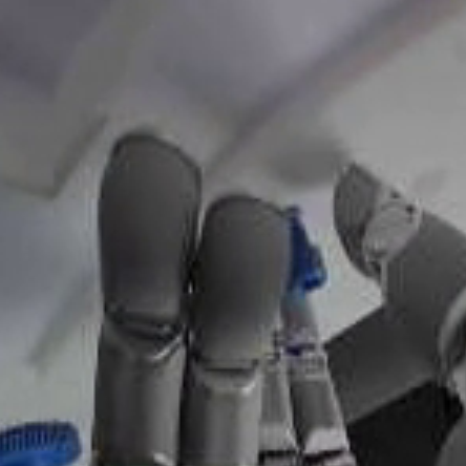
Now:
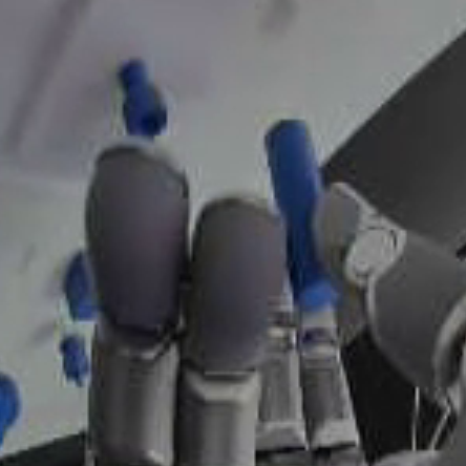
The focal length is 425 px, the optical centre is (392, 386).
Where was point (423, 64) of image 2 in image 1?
out of view
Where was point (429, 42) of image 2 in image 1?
out of view
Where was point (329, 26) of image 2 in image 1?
out of view
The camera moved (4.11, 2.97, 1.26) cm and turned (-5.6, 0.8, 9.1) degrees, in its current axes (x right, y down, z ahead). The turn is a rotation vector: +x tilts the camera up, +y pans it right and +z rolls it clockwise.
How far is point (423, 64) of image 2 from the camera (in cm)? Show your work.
Match in image 1: out of view, so can't triangulate
Depth ≈ 20.3 cm
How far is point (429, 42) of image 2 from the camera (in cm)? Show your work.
Match in image 1: out of view, so can't triangulate
Depth ≈ 19.0 cm
